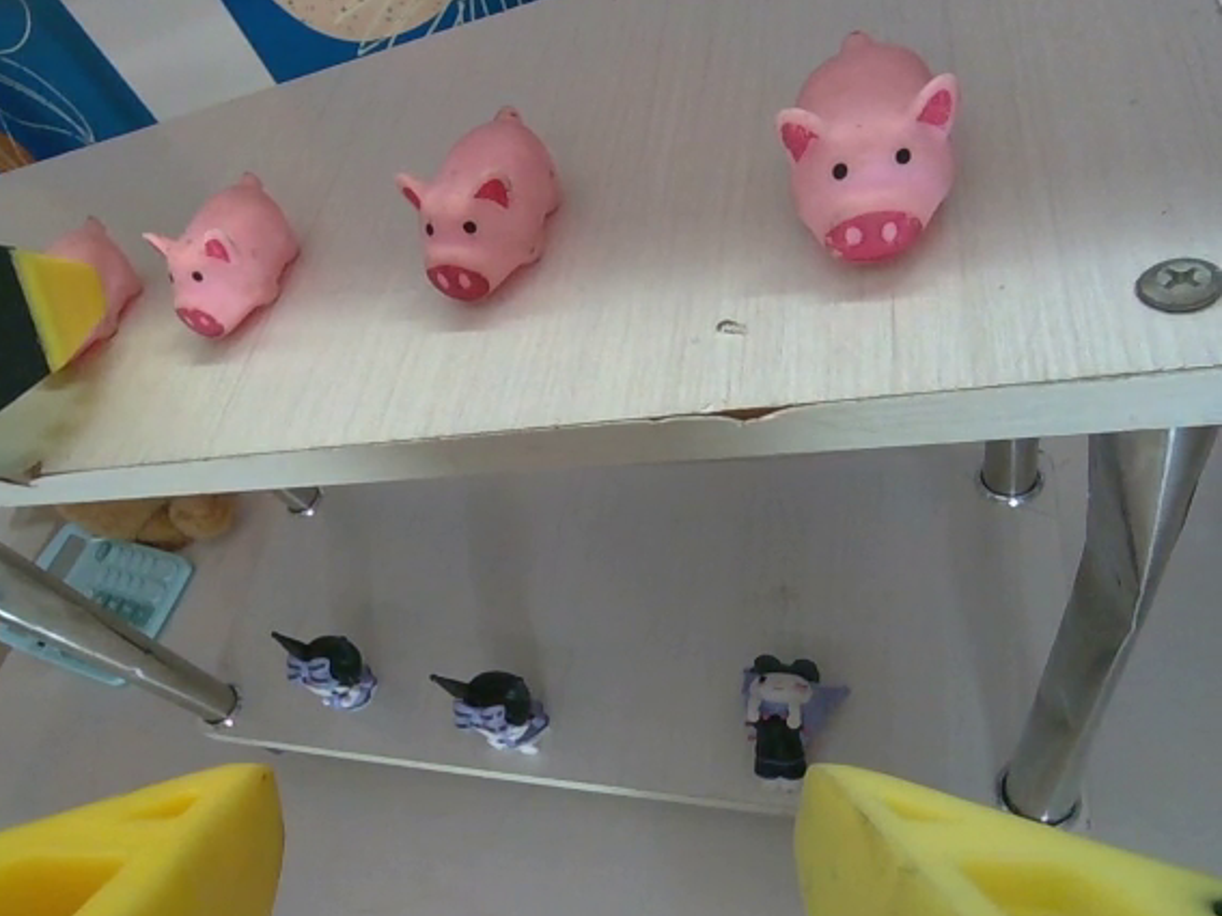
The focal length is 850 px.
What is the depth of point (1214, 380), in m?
0.136
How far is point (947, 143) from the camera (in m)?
0.162
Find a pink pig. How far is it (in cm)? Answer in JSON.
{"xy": [865, 132], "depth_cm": 15.8}
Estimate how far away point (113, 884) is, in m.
0.066
